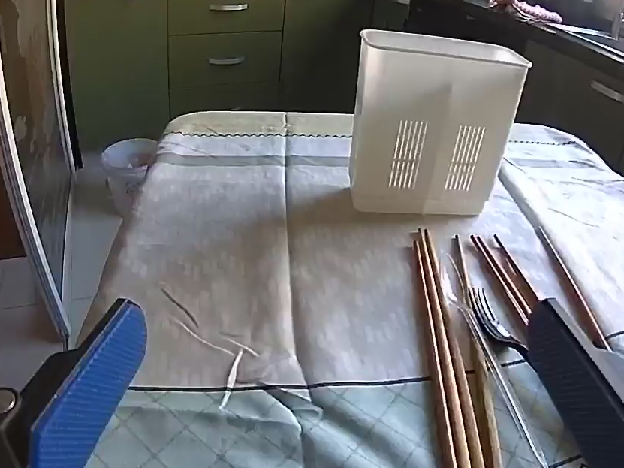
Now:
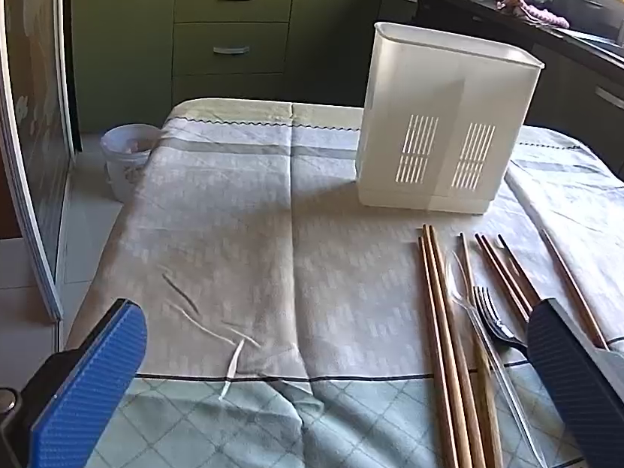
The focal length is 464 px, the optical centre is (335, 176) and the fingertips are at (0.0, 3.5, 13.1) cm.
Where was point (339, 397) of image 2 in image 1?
[336, 402]
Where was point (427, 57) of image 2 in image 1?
[413, 63]
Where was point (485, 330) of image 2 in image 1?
[481, 331]
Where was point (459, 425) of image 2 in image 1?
[457, 426]
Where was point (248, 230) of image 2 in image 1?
[244, 242]
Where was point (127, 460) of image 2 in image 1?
out of view
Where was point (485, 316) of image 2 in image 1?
[481, 317]
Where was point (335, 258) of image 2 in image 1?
[330, 266]
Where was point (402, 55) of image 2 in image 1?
[388, 62]
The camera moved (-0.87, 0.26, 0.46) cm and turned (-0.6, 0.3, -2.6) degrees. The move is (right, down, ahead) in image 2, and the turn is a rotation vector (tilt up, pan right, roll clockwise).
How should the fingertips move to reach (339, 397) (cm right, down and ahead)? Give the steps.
Match in image 1: (336, 402)
Lens distortion: noticeable, but triangulation still works here
Without the rotation = (336, 402) rotated by (0.6, -0.3, 2.6) degrees = (323, 396)
Disparity in x = 323 - 339 = -16 px
Pixels from centre = 323 - 335 = -12 px
Depth = (focal length · move right - pixels from centre · move ahead) / disparity = (464 · (-0.87) - (-12) · 0.46) / (-16) = (-403.68 - (-5.52)) / (-16) = -398.16 / (-16) = 24.9 cm
Right of the camera ≈ 0.2 cm
Down from the camera ≈ 12.9 cm
Offset = (right, down, depth) - fingertips = (0.2, 12.9, 24.9) - (0.0, 3.5, 13.1) = (0.2, 9.4, 11.8) cm
Between the fingers? no
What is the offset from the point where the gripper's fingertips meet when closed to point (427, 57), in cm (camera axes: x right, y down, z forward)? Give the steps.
Match in image 1: (413, 63)
Lens distortion: too large to triangulate
Depth by eye ≈ 35.1 cm
Right of the camera ≈ 7.3 cm
Down from the camera ≈ -9.4 cm
Offset = (right, down, depth) - fingertips = (7.3, -9.4, 35.1) - (0.0, 3.5, 13.1) = (7.3, -12.9, 22.0) cm
Between the fingers? no
